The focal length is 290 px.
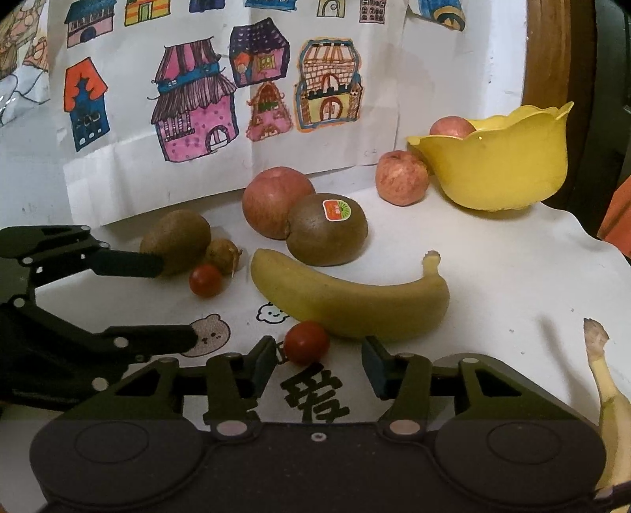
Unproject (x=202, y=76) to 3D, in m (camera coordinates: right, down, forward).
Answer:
(-0.100, -0.169, 0.200)

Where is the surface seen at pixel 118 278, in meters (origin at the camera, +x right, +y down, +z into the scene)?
(-0.182, 0.006, 0.223)

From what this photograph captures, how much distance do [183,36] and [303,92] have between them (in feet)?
0.435

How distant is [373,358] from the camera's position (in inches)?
4.58

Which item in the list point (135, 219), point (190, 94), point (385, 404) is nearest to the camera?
point (385, 404)

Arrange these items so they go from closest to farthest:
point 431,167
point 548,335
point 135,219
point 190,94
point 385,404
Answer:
1. point 385,404
2. point 548,335
3. point 190,94
4. point 135,219
5. point 431,167

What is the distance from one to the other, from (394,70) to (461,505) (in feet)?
1.247

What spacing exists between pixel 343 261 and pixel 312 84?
18.3 centimetres

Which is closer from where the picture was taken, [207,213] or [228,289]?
[228,289]

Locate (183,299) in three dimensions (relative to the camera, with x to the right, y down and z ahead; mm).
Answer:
(-104, 21, 209)

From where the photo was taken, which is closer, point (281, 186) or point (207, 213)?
point (281, 186)

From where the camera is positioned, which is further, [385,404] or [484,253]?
[484,253]

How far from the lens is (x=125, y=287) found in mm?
216

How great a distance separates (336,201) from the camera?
214mm

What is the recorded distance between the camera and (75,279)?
0.220m

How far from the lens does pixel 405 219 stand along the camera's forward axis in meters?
0.299

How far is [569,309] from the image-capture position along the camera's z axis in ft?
0.629

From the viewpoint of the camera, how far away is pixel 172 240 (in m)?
0.209

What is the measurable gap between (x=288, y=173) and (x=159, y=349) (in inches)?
7.03

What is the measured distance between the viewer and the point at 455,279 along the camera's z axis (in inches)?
8.93

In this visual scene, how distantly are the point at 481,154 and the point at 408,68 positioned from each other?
0.525 feet

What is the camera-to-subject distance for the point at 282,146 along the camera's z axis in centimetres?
27.7

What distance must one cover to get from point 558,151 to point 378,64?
21.7 centimetres
